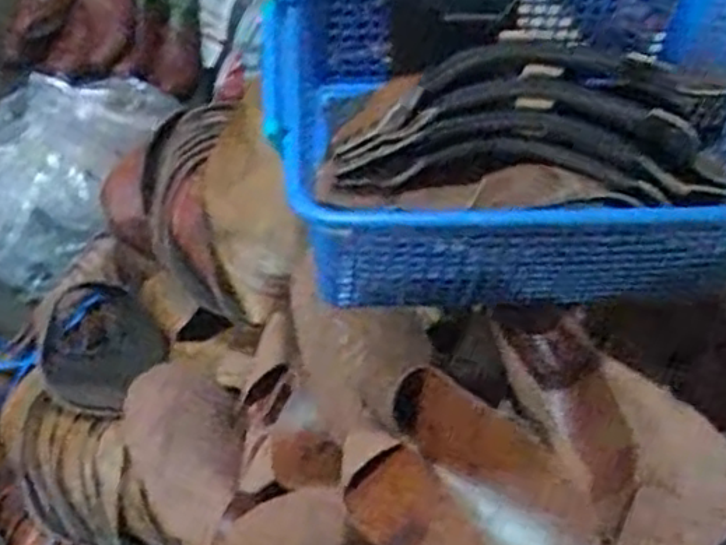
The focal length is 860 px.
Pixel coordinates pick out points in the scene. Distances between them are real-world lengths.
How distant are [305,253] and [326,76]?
197 mm

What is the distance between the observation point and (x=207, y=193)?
1.048 m

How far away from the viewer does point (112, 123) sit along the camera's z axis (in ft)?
4.930

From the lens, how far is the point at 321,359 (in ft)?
2.908

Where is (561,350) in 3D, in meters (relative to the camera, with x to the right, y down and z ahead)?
(0.170, 0.066, 0.732)

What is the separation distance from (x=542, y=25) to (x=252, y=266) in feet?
1.364

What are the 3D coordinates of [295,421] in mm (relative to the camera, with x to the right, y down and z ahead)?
(-71, 158, 913)

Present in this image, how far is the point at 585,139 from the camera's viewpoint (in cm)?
71.2

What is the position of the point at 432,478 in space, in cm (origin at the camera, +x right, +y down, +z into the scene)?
(5.8, 17.1, 71.1)

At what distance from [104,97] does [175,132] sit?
17.97 inches

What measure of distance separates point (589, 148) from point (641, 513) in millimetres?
298

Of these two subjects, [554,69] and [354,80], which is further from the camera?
[354,80]

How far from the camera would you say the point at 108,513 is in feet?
3.439

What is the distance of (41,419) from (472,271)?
2.106ft

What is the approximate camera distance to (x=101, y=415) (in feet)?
3.440

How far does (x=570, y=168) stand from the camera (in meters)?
0.723

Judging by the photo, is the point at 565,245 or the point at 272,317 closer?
the point at 565,245

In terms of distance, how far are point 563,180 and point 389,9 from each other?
237 millimetres

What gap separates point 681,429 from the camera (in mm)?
666

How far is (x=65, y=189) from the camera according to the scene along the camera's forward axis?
1362 millimetres

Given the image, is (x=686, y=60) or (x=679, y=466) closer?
(x=679, y=466)

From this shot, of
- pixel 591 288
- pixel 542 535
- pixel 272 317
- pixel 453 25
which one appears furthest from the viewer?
pixel 272 317

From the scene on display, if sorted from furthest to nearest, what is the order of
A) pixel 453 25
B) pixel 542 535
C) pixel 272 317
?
pixel 272 317 > pixel 453 25 > pixel 542 535
